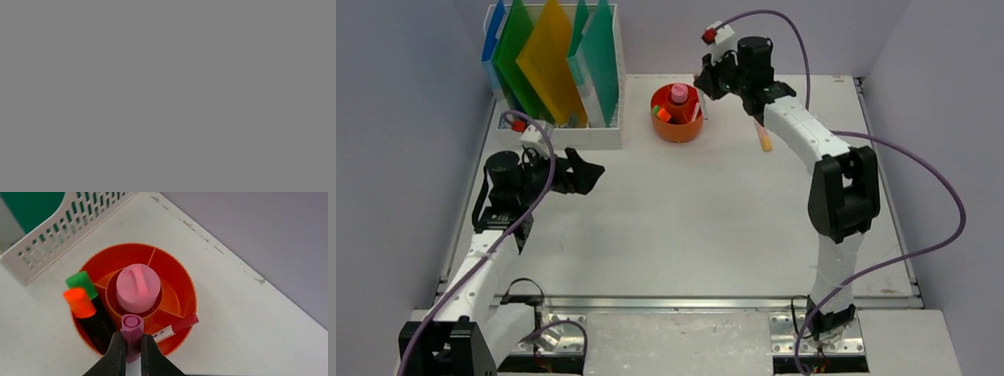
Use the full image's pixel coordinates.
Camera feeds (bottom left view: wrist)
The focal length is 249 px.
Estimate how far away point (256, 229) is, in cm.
35.0
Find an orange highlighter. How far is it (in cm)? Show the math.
Location: (78, 301)
Edge pixels: (81, 325), (98, 313)
Apparent size = sqrt((98 - 81)^2 + (325 - 313)^2) = 21 px
Actual size ≈ 2.3 cm
Depth = focal length * actual size / apparent size = 249 * 2.3 / 21 = 27.3 cm
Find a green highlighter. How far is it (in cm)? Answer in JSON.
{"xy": [80, 280], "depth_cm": 27.3}
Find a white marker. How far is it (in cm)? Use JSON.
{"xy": [132, 325], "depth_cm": 13.1}
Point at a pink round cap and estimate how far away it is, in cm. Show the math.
Location: (137, 287)
Edge pixels: (116, 289), (160, 289)
Apparent size = 160 - 116 = 44 px
Actual size ≈ 4.1 cm
Depth = focal length * actual size / apparent size = 249 * 4.1 / 44 = 23.2 cm
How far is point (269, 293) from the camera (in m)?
0.399
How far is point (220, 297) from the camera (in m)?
0.393
